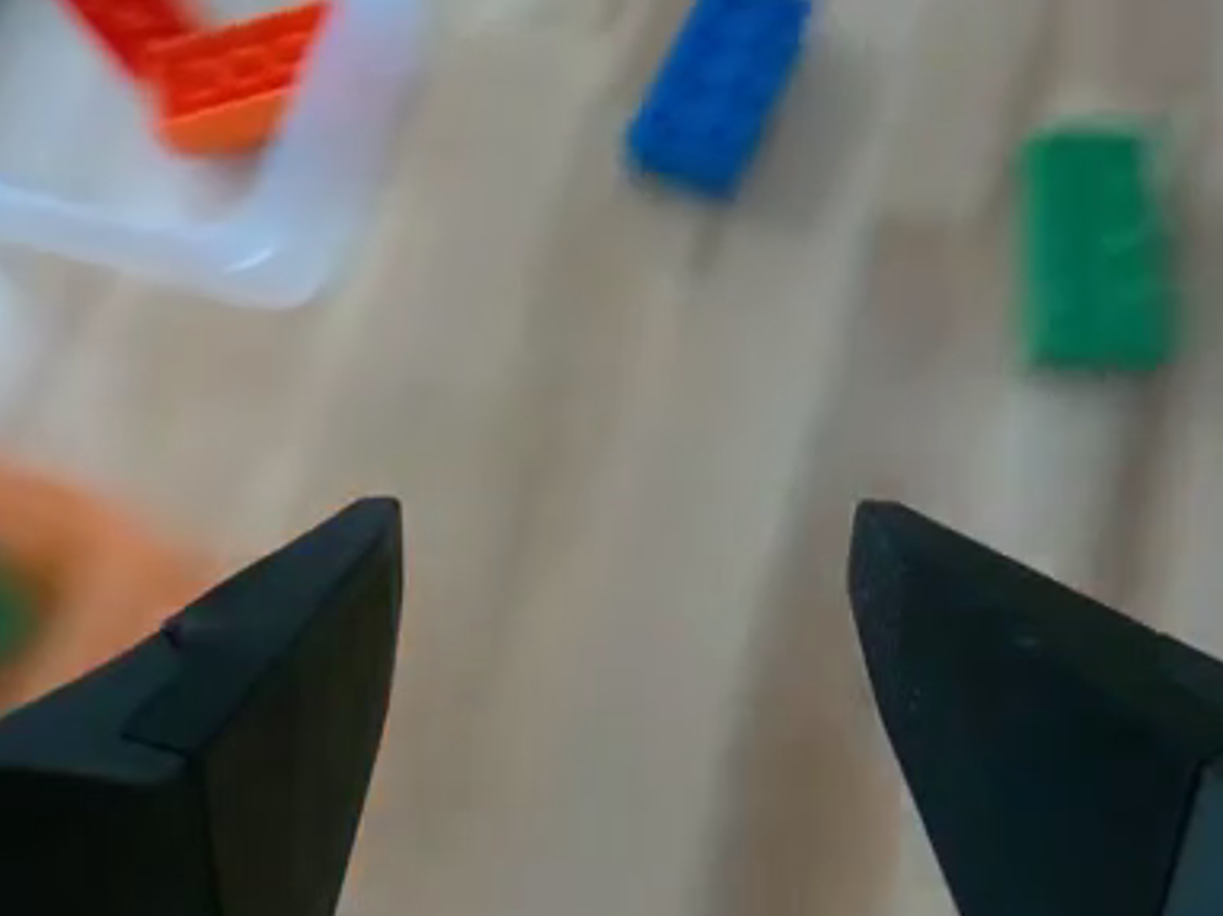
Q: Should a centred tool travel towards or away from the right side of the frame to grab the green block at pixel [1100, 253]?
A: towards
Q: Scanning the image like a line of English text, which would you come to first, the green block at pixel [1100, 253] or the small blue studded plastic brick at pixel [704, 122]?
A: the small blue studded plastic brick
